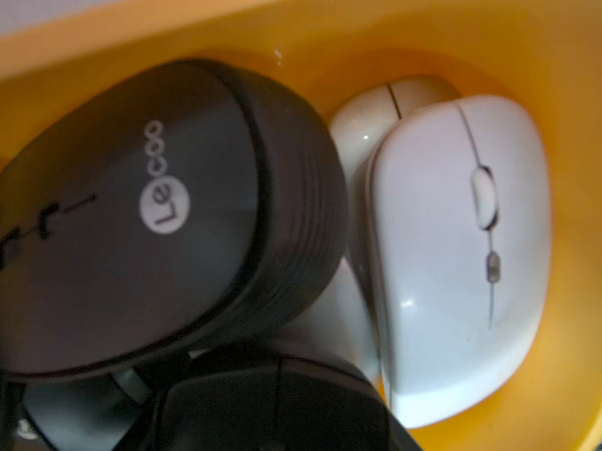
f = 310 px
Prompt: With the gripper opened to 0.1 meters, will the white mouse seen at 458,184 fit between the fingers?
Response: Yes.

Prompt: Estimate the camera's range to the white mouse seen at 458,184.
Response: 0.089 meters.

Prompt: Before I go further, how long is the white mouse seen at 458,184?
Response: 0.100 meters.

